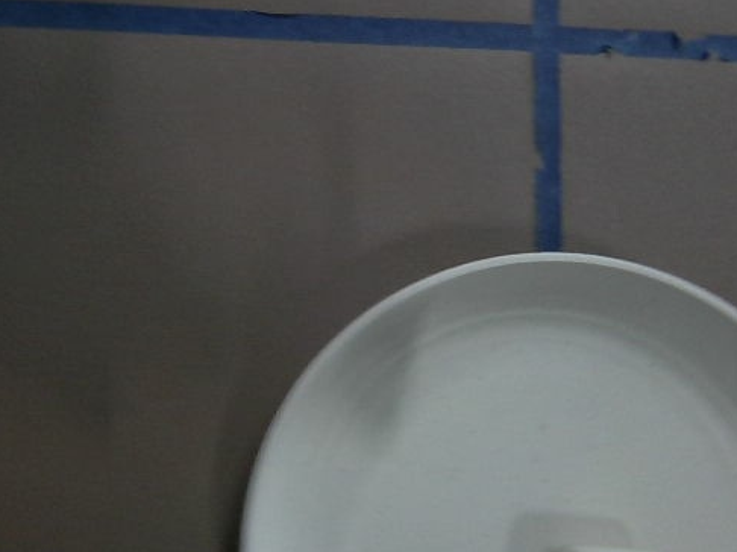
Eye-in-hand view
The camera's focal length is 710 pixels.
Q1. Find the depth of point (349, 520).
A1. 0.263 m

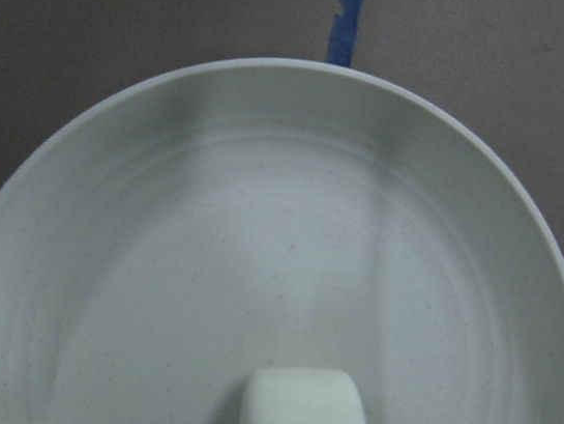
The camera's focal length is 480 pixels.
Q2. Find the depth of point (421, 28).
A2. 0.195 m

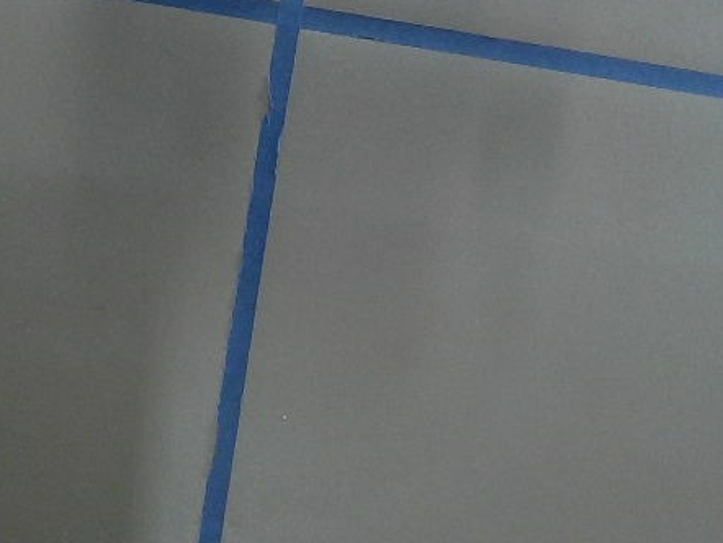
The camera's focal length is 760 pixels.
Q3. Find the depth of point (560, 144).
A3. 0.337 m

